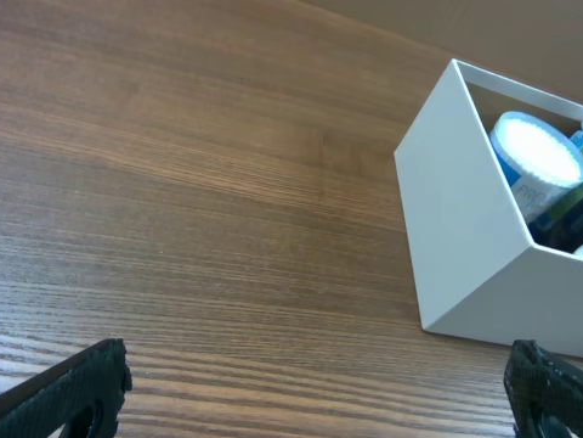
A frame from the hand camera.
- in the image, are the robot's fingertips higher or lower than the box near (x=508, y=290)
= lower
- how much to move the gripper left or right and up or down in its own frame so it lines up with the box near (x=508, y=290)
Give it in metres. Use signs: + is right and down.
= (0.107, 0.061)
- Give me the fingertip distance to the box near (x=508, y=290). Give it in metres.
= 0.166
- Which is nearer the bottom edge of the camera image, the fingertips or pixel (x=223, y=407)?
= pixel (x=223, y=407)
